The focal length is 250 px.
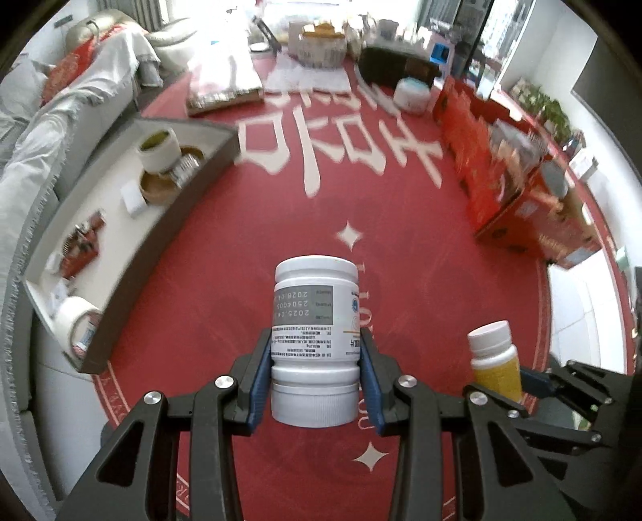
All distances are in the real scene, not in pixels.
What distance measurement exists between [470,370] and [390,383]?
0.163 meters

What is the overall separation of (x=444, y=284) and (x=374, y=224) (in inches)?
3.52

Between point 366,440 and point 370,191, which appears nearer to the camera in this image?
point 366,440

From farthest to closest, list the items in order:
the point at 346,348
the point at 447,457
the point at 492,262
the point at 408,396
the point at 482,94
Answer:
1. the point at 482,94
2. the point at 492,262
3. the point at 447,457
4. the point at 346,348
5. the point at 408,396

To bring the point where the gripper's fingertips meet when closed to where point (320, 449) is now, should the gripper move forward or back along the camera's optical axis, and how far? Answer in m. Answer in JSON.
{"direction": "forward", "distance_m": 0.021}

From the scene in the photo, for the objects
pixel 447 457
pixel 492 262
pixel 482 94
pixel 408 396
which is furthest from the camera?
pixel 482 94

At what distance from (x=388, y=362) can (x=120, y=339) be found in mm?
220

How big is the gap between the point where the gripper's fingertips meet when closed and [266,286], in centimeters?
8.2

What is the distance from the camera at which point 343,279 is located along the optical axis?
3.95 inches

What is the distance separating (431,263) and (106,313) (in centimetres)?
29.4

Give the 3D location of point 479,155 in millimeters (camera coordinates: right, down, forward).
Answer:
(193, -140, 219)

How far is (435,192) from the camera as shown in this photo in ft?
0.854

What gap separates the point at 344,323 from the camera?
0.310 feet

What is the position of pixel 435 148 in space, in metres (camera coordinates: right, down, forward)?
(0.177, -0.185, 0.300)

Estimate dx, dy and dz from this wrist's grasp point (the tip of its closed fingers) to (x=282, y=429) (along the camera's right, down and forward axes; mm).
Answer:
(-24, 81, 26)

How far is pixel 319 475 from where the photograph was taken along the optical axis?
0.142m

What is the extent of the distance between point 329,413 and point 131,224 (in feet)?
0.851

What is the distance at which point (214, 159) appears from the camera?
8.49 inches

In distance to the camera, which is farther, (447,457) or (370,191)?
(370,191)

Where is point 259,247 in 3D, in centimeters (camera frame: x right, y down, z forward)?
(-4.9, -2.3, 21.2)

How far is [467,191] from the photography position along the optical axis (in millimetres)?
261

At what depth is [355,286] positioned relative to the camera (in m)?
0.105

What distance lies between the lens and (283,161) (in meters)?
0.256

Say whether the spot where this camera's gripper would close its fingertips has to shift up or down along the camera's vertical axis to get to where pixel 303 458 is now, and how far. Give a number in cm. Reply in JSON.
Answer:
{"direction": "down", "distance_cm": 10.4}

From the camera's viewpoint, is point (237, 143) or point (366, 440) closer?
point (366, 440)

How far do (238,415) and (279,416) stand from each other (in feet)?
0.084

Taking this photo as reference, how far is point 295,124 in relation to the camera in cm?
28.8
